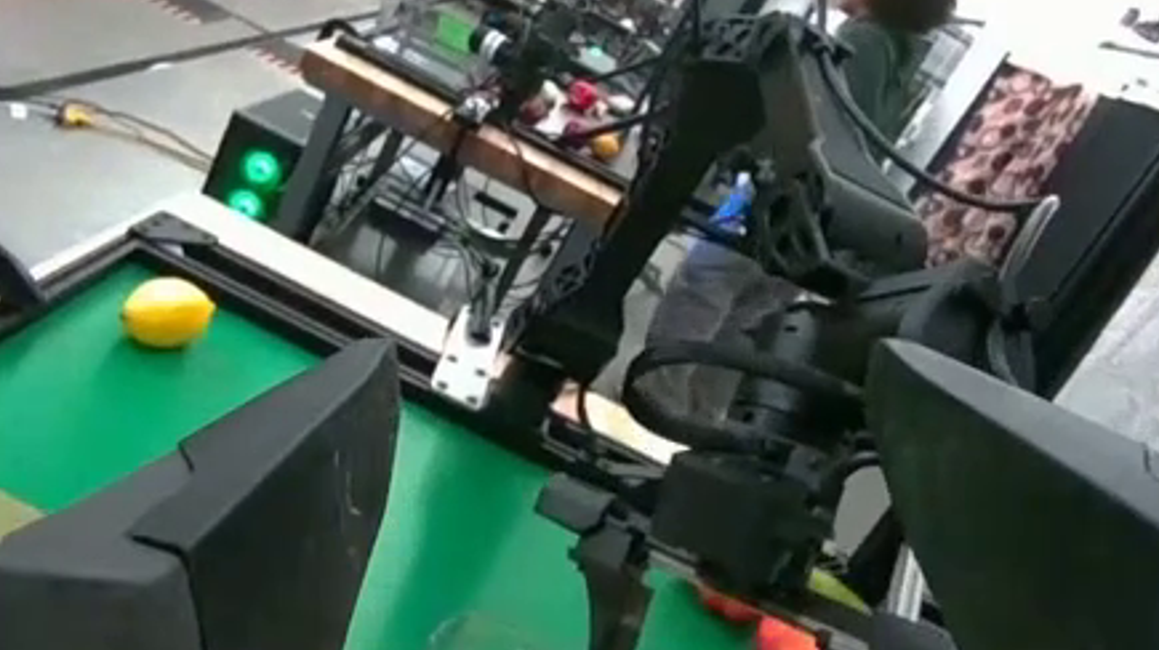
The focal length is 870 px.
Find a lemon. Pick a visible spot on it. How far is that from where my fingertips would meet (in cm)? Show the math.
Where the fingertips would meet: pixel (645, 385), depth: about 11.0 cm
Lemon: pixel (166, 310), depth: about 65.0 cm
Forward = object depth - fingertip depth = 65.0 - 11.0 = 54.0 cm
Right of the fingertips: about -31.2 cm
Down from the fingertips: about 3.9 cm
Distance = sqrt(forward^2 + right^2 + down^2) = sqrt(54.0^2 + (-31.2)^2 + 3.9^2) = 62.5 cm
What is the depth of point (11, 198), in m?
2.369
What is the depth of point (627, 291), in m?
0.725
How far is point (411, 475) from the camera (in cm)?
67.8
